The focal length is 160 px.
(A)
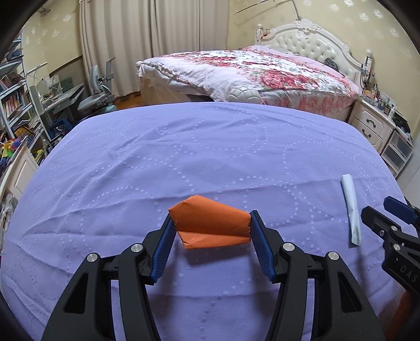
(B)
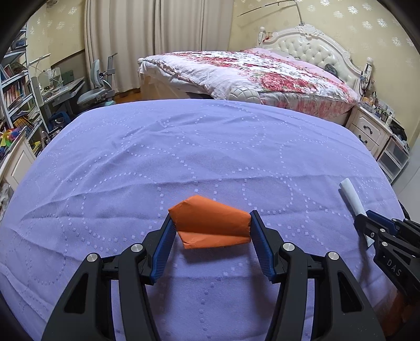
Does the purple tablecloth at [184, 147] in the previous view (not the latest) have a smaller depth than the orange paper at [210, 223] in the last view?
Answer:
no
